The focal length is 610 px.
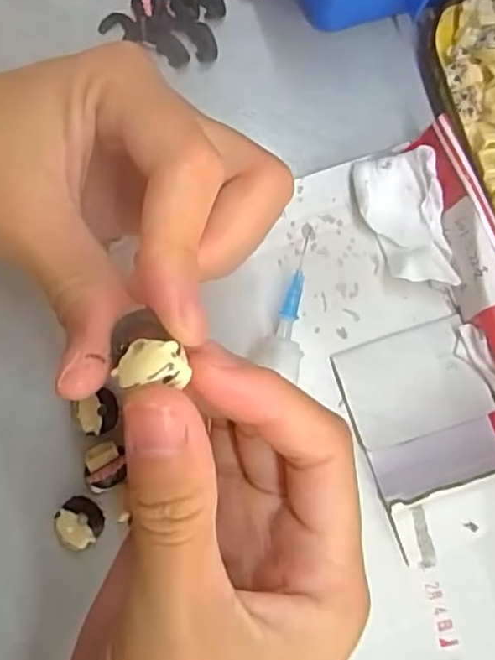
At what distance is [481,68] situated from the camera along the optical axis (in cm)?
23.3

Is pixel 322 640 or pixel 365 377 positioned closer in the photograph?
pixel 322 640

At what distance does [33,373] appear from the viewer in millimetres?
229

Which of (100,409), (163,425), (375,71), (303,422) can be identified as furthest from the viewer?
(375,71)

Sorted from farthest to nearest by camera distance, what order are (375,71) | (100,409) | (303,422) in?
1. (375,71)
2. (100,409)
3. (303,422)

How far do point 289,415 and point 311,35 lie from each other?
177mm

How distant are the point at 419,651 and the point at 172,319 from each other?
166 mm

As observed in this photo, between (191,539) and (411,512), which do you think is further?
(411,512)

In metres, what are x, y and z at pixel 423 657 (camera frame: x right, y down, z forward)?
(0.060, 0.110, 0.228)

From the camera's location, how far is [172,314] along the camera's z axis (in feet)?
0.427

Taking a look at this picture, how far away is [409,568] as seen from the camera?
230mm

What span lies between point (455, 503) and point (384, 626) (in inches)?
1.90

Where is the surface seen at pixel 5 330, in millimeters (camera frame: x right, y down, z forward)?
(-90, -1, 229)

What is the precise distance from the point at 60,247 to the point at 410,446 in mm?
148

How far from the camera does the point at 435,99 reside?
24.3cm

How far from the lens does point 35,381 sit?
23.0cm

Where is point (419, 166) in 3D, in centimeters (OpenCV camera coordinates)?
(6.7, -6.4, 22.9)

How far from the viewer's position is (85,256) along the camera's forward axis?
146mm

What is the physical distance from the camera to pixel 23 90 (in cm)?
15.6

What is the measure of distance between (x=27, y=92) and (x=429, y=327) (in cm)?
16.2

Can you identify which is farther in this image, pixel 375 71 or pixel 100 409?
pixel 375 71

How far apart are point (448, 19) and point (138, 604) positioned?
23.9 cm

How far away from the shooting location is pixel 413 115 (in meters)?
0.244
